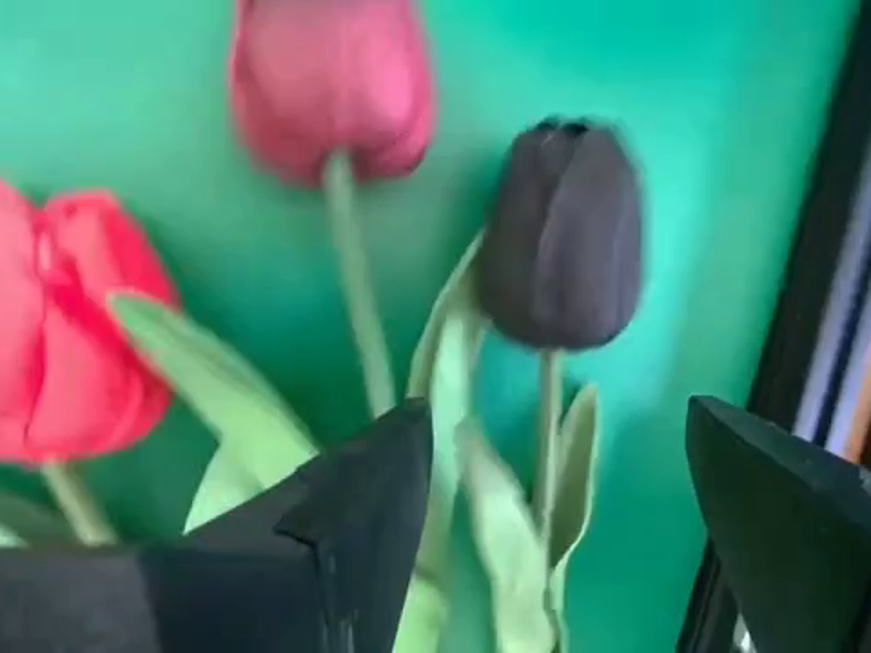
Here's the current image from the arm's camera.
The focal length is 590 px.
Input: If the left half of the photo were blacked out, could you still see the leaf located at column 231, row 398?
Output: no
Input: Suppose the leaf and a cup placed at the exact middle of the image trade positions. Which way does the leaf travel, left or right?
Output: right
